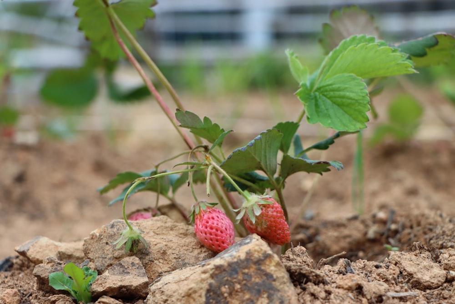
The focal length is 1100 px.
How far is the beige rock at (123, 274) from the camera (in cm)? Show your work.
Edge pixels: (92, 283), (149, 283)
True size ≈ 3.4 cm
Apparent size = 149 - 92 = 57 px
Distance = focal length * true size / apparent size = 1100 * 3.4 / 57 = 65.6 cm
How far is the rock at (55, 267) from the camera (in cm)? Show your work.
Edge pixels: (36, 265), (94, 268)
True size ≈ 3.6 cm
Apparent size = sqrt((94 - 36)^2 + (268 - 265)^2) = 58 px
Distance = focal length * true size / apparent size = 1100 * 3.6 / 58 = 68.3 cm
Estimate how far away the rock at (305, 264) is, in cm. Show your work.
Edge pixels: (290, 248), (318, 284)
True size ≈ 2.7 cm
Apparent size = sqrt((318 - 290)^2 + (284 - 248)^2) = 46 px
Distance = focal length * true size / apparent size = 1100 * 2.7 / 46 = 64.6 cm
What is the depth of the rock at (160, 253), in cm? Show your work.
Edge pixels: (87, 257), (205, 247)
True size ≈ 7.5 cm
Apparent size = sqrt((205 - 87)^2 + (257 - 247)^2) = 118 px
Distance = focal length * true size / apparent size = 1100 * 7.5 / 118 = 69.9 cm
